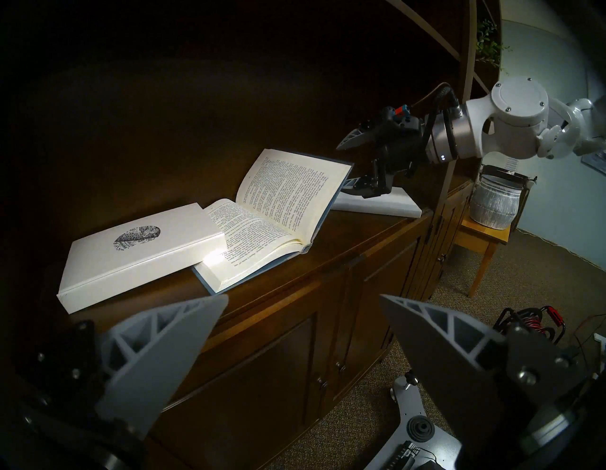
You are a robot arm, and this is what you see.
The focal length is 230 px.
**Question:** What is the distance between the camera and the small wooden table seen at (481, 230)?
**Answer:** Approx. 121.0 cm

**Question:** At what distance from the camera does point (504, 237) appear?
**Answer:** Approx. 116.9 cm

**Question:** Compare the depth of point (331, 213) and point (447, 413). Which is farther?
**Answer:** Point (331, 213)

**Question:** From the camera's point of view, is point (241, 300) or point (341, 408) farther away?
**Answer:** Point (341, 408)

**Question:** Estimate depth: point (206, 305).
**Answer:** Approx. 9.3 cm

